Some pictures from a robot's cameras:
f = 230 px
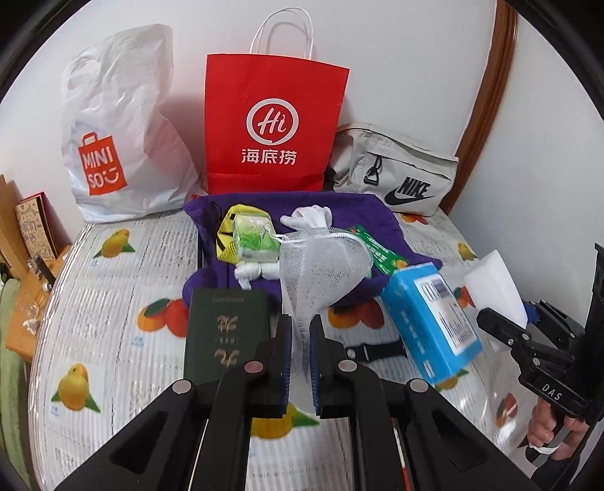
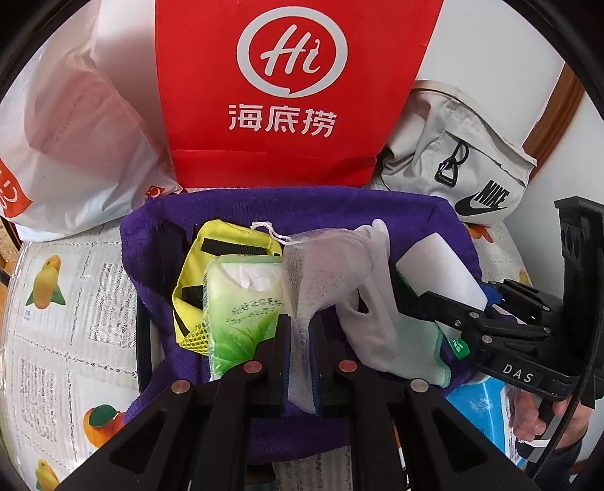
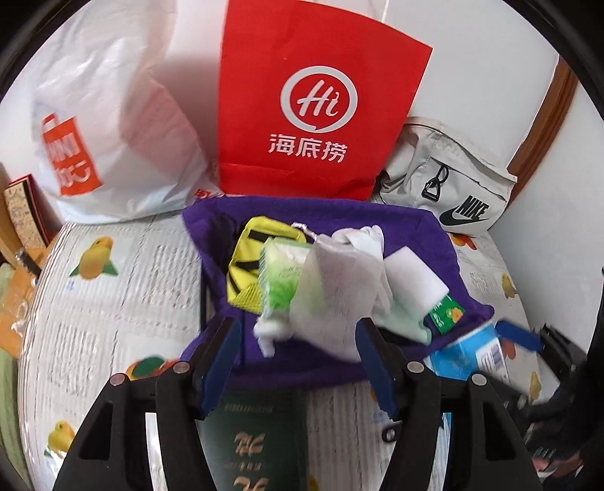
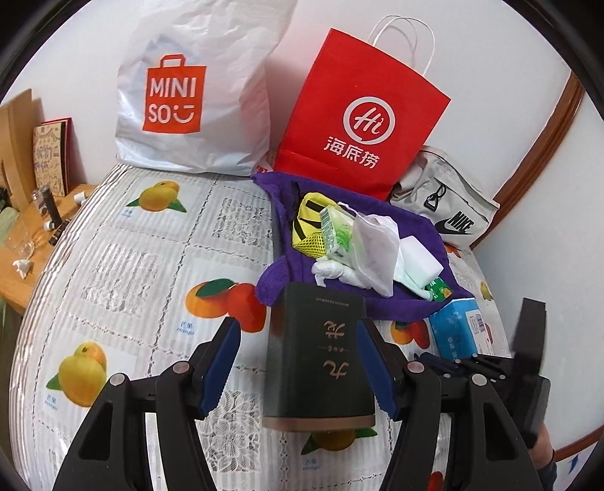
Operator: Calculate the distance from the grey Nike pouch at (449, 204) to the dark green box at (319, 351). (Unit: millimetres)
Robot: 444 mm
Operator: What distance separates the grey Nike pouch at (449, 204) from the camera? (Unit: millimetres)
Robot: 414 mm
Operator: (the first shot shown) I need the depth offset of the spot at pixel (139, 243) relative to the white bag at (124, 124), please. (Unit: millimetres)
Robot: 107 mm
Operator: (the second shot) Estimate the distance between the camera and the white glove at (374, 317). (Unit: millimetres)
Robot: 146 mm
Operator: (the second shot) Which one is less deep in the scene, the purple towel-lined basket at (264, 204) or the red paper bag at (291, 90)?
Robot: The red paper bag
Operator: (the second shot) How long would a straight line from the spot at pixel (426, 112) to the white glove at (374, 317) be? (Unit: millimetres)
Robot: 236 mm
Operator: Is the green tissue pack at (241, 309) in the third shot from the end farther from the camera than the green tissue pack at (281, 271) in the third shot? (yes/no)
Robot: No
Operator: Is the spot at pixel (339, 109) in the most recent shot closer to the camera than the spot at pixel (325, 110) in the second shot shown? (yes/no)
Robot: No
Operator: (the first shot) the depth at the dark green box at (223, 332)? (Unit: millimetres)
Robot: 190 mm
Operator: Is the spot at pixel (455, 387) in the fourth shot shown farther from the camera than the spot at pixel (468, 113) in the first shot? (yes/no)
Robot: No
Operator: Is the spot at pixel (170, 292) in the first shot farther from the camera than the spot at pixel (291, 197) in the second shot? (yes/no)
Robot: Yes
